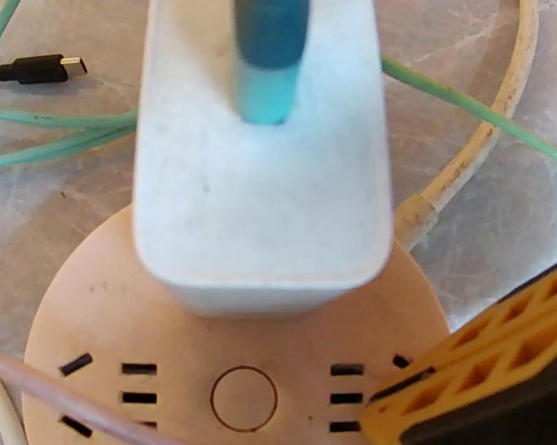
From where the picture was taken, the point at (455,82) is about 165 millimeters away.
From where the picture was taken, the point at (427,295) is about 121 millimeters away.
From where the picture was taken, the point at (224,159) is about 63 millimeters away.
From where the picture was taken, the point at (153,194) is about 62 millimeters away.
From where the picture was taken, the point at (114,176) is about 154 millimeters away.
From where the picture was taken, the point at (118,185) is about 153 millimeters away.
